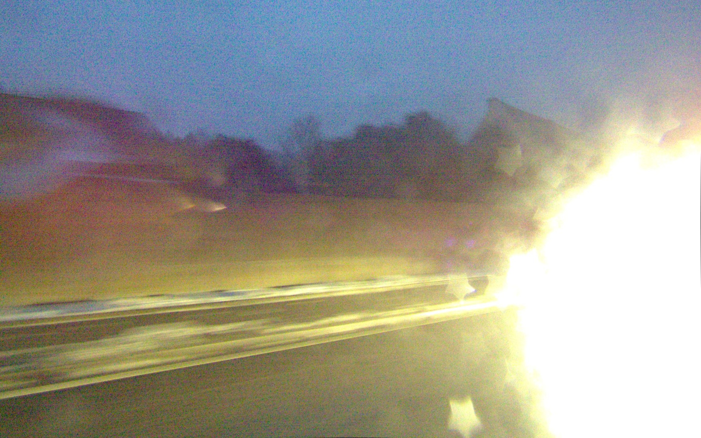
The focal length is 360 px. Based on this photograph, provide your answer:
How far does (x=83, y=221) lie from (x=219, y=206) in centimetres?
193

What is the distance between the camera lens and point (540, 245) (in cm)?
1176

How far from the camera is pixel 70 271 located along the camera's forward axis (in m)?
5.27

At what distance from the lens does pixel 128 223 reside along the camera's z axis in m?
5.60

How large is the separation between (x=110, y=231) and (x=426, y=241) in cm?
635

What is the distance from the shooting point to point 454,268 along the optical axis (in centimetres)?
924

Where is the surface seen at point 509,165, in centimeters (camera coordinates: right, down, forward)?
(704, -243, 1615)

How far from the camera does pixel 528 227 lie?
11.3 meters

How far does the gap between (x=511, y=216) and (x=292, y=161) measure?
15.3 m

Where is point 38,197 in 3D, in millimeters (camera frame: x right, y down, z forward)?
(-4418, -325, 5047)

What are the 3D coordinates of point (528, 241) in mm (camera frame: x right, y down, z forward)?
(5493, 594, 11285)

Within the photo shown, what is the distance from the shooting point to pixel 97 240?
5.40 metres

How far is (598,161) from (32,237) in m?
34.7

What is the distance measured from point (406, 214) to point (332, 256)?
2111mm

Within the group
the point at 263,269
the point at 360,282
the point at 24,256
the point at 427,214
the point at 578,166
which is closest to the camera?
the point at 24,256

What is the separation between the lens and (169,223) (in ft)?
19.3

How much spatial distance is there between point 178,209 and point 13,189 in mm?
2040

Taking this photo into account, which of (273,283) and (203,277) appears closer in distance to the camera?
(203,277)

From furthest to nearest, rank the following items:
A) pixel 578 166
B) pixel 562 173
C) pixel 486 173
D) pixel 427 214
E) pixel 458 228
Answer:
1. pixel 578 166
2. pixel 562 173
3. pixel 486 173
4. pixel 458 228
5. pixel 427 214

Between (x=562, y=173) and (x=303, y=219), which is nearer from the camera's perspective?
(x=303, y=219)

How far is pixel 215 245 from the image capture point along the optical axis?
246 inches

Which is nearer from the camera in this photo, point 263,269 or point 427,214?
point 263,269

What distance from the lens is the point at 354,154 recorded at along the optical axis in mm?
20880
